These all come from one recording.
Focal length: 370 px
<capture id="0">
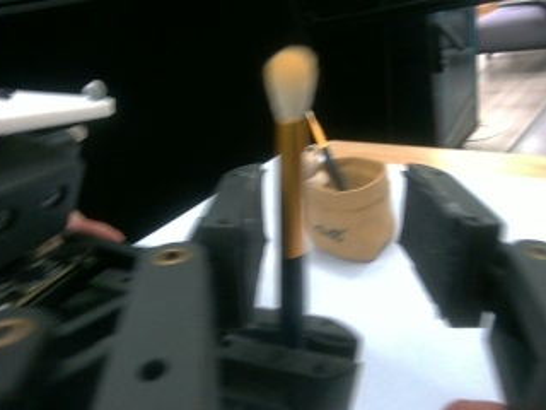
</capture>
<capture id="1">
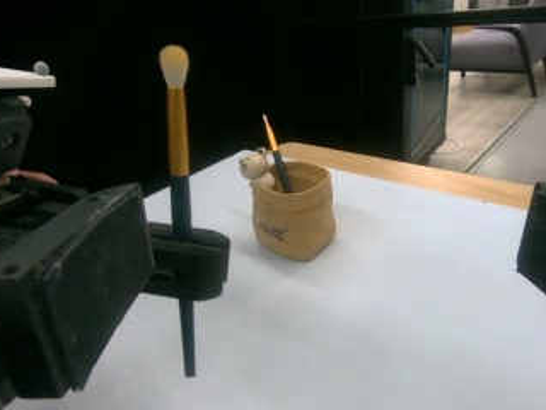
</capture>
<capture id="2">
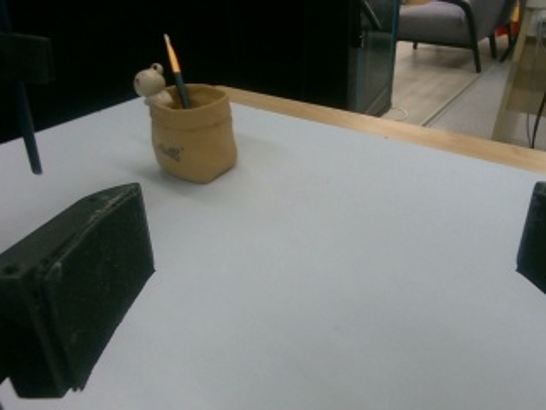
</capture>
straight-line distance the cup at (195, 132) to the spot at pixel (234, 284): 6.1in
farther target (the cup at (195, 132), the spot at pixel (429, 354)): the cup at (195, 132)
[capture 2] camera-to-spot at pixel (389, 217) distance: 12.0in
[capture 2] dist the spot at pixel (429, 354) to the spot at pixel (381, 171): 8.1in
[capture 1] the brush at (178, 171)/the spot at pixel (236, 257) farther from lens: the spot at pixel (236, 257)
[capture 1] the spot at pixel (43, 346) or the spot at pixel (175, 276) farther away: the spot at pixel (175, 276)
